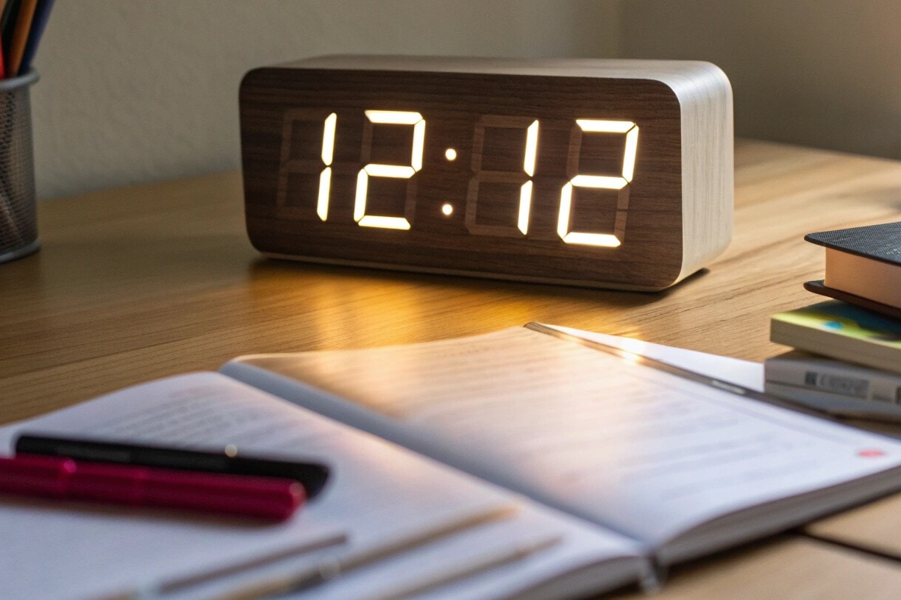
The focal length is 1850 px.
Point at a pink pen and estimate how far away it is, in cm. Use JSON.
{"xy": [137, 487], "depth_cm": 68.6}
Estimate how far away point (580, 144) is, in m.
1.008
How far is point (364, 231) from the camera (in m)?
1.071
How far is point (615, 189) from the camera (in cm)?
99.7
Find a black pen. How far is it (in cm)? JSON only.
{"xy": [176, 459], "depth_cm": 69.7}
